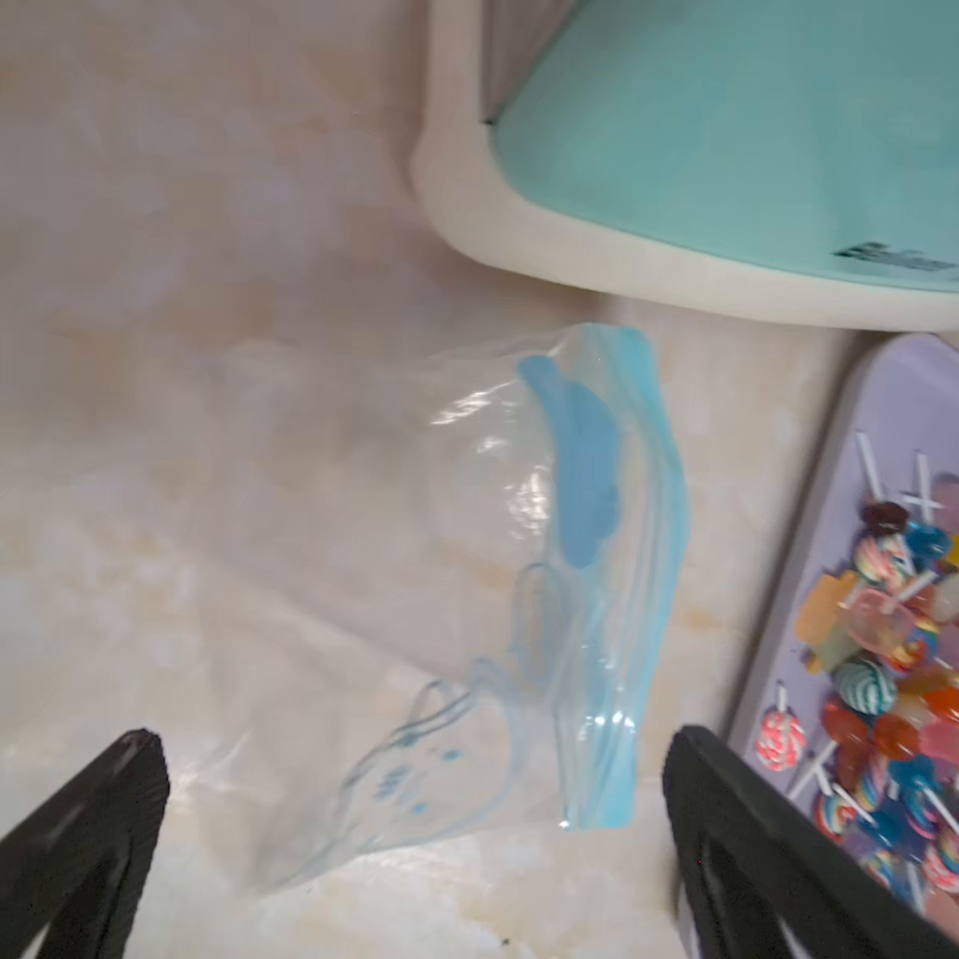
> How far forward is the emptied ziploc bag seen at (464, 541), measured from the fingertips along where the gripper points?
9.2 cm along the approach axis.
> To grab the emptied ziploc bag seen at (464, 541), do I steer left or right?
My answer: right.
